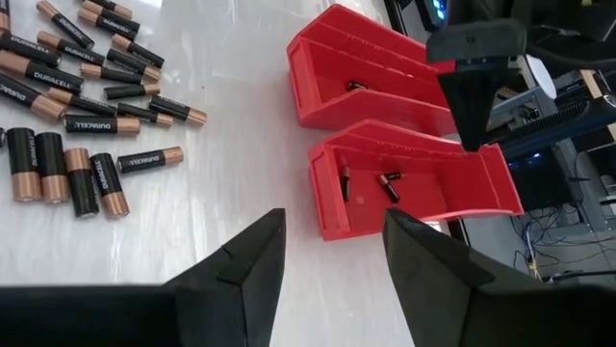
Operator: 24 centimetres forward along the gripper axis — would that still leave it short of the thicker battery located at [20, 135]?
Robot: No
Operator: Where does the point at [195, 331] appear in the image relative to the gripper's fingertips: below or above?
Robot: Below
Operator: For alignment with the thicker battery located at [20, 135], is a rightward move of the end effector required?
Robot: No
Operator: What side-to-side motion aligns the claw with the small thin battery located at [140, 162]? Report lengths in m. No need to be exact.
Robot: 0.14 metres left
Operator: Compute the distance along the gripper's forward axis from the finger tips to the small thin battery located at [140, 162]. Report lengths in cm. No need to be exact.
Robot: 13 centimetres
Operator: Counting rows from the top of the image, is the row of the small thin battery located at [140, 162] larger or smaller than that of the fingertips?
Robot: Smaller
